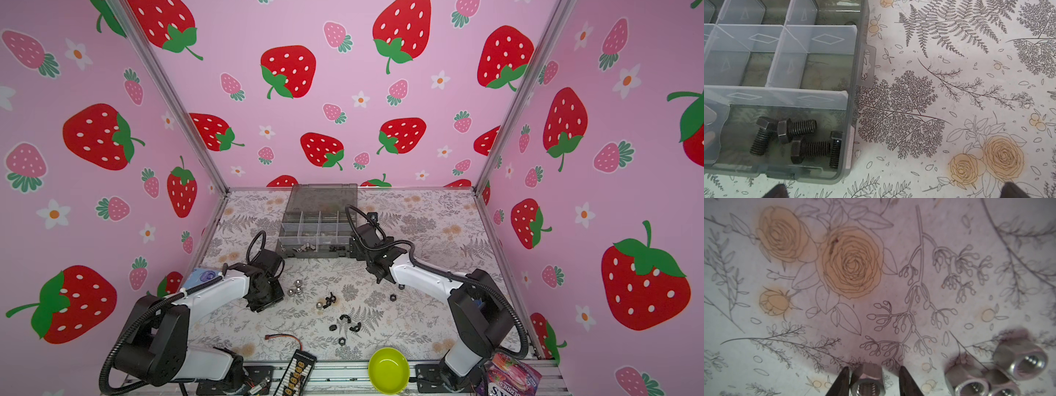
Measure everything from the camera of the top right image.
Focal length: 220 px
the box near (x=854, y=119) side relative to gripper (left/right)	left
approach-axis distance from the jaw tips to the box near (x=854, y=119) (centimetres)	10.1
